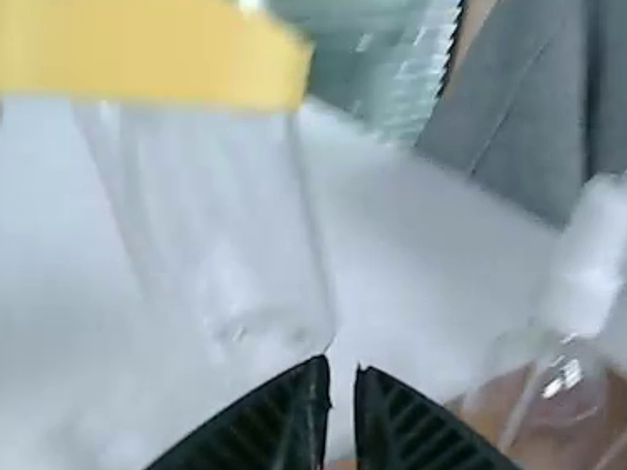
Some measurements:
**Question:** Which is closer to where the photo was taken from, point <47, 310> or point <344, 0>? Tell me briefly.
**Answer:** Between point <47, 310> and point <344, 0>, the one closer to the camera is point <47, 310>.

**Question:** How far would I have to move to get from point <582, 259> to point <129, 259> in a straight line in cm? Tell me briefly.
**Answer:** The actual distance between point <582, 259> and point <129, 259> is close to 29.3 cm.

**Question:** What's the z-distance of point <129, 259> from the camera in cm? Tell me briefly.
**Answer:** The distance from the camera to point <129, 259> is 44.0 cm.

**Question:** Estimate, in the real 3D scene, the distance from point <344, 0> to point <597, 2>. [cm] Tell me briefly.
**Answer:** Measured point to point, point <344, 0> and point <597, 2> are 61.7 cm apart.

**Question:** Where along the depth axis is point <22, 227>, counting from the camera in cm? Tell me briefly.
**Answer:** In this image, the depth of point <22, 227> is roughly 44.5 cm.

